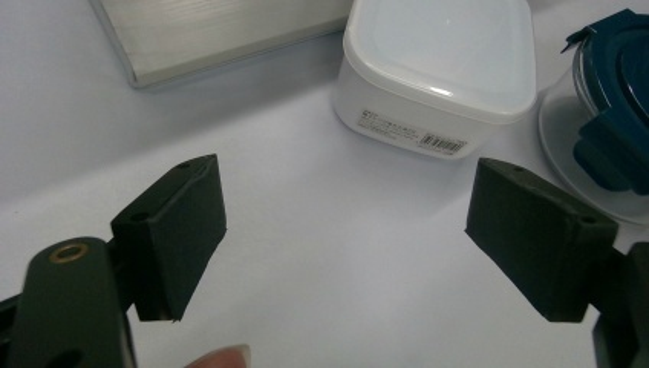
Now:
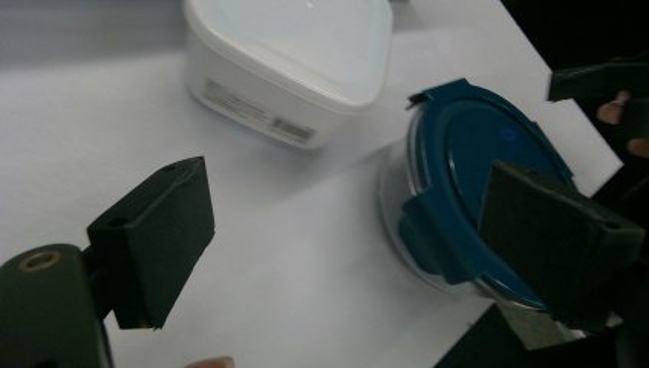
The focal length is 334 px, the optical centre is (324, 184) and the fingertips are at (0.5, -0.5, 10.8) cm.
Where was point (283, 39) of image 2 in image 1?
[432, 61]
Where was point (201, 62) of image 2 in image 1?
[356, 94]
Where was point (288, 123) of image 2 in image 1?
[438, 138]
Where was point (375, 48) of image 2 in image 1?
[520, 51]
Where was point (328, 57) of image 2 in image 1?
[476, 71]
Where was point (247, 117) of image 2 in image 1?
[397, 138]
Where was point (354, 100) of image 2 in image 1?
[507, 109]
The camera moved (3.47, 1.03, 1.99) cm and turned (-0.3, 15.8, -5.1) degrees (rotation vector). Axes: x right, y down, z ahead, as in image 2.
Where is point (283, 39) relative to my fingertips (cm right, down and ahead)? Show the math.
Match in image 1: (432, 61)
Lens distortion: small
Without the rotation = (432, 61) rotated by (0.3, -15.8, 5.1) degrees = (346, 71)
Disparity in x = 346 − 283 = 63 px
Pixels from centre = 346 − 324 = 22 px
Depth = (focal length × move right − pixels from centre × move ahead) / disparity = (334 × 3.47 − 22 × 1.99) / 63 = (1158.98 − 43.78) / 63 = 1115.2 / 63 = 17.7 cm
Right of the camera = (x − centre x) × depth / focal length = (283 − 324) × 17.7 / 334 = -2.2 cm
Down from the camera = (y − centre y) × depth / focal length = (39 − 184) × 17.7 / 334 = -7.7 cm
From the fingertips = (right, down, depth) − fingertips = (-2.2, -7.7, 17.7) − (0.5, -0.5, 10.8) = (-2.7, -7.2, 6.9) cm
Between the fingers? no
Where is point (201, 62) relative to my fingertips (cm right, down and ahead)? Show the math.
Match in image 1: (356, 94)
Lens distortion: small
Without the rotation = (356, 94) rotated by (0.3, -15.8, 5.1) degrees = (271, 90)
Disparity in x = 271 − 201 = 70 px
Pixels from centre = 271 − 324 = -53 px
Depth = (focal length × move right − pixels from centre × move ahead) / disparity = (334 × 3.47 − (-53) × 1.99) / 70 = (1158.98 − (-105.47)) / 70 = 1264.45 / 70 = 18.1 cm
Right of the camera = (x − centre x) × depth / focal length = (201 − 324) × 18.1 / 334 = -6.7 cm
Down from the camera = (y − centre y) × depth / focal length = (62 − 184) × 18.1 / 334 = -6.6 cm
From the fingertips = (right, down, depth) − fingertips = (-6.7, -6.6, 18.1) − (0.5, -0.5, 10.8) = (-7.2, -6.1, 7.3) cm
Between the fingers? no
